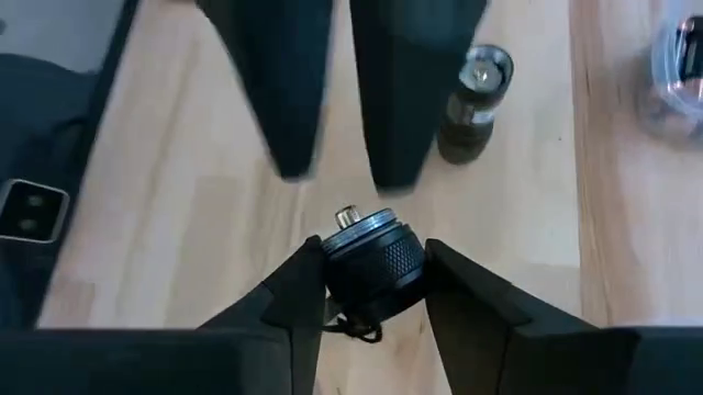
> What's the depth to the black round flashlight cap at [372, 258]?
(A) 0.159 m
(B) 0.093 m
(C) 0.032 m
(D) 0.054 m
(B)
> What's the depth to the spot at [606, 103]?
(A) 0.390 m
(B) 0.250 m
(B)
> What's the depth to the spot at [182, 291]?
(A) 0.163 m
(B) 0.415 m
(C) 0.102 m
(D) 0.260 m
(D)
